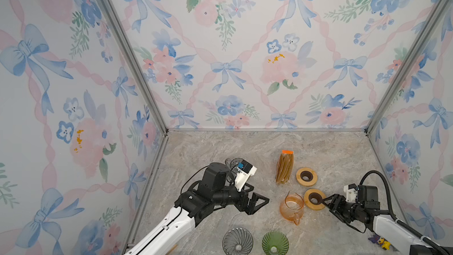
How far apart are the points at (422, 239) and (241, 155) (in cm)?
80.7
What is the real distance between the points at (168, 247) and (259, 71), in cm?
83.0
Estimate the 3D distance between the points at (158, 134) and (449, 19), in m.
1.399
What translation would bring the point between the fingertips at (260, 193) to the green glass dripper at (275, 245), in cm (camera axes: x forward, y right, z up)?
9.0, 6.0, -21.6
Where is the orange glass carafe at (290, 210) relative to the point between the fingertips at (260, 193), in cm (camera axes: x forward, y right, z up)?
21.5, 13.9, -11.7
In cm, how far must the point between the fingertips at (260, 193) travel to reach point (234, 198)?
11.8
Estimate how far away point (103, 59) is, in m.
0.788
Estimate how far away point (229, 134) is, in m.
1.230
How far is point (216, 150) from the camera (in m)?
1.152
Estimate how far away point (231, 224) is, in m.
0.892
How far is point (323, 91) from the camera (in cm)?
110.0
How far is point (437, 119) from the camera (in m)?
0.822
